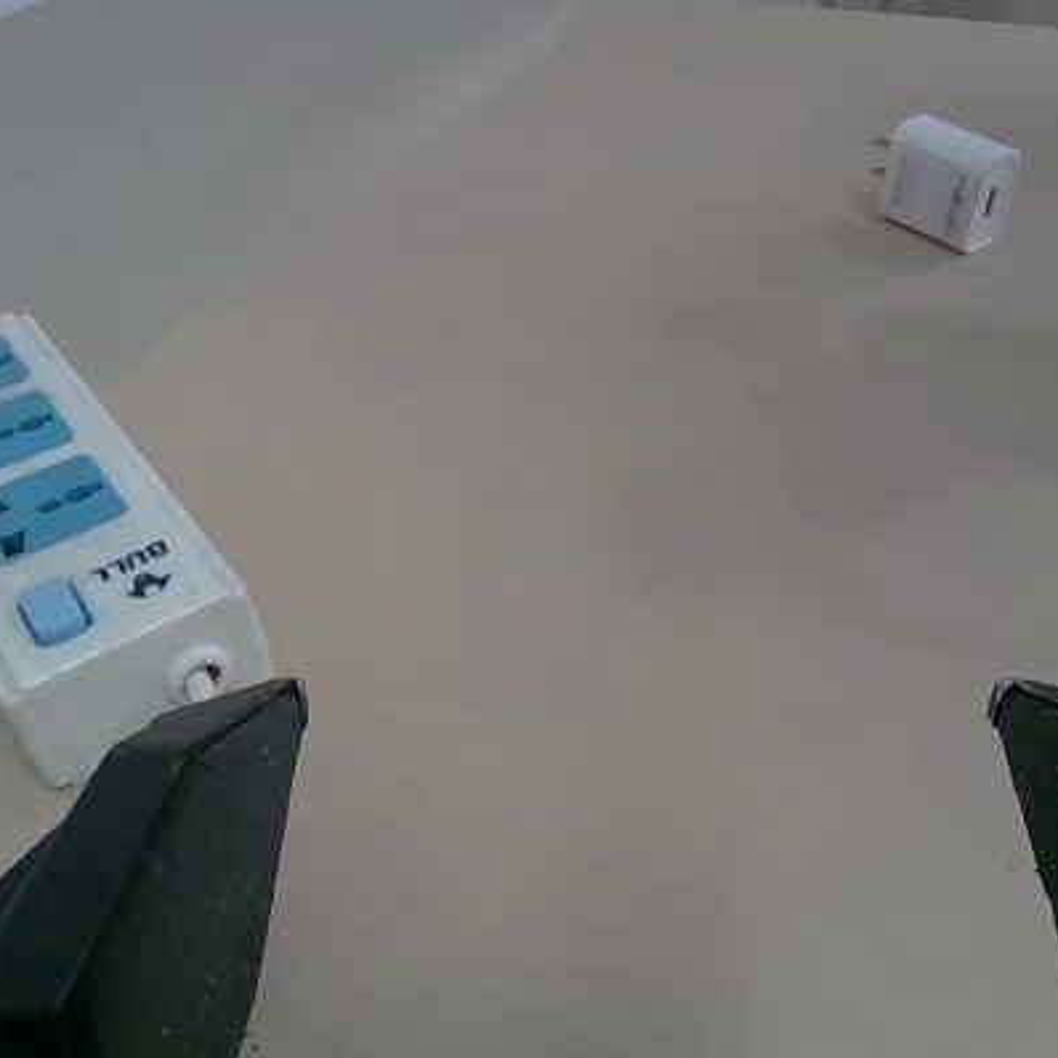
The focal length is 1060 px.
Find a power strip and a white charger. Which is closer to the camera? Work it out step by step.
Power strip: at (105, 618), depth ≈ 21.4 cm
White charger: at (950, 179), depth ≈ 39.0 cm
Depths: 21.4 < 39.0
Closer to the camera: power strip
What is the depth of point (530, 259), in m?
0.404
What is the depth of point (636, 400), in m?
0.334
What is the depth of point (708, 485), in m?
0.303
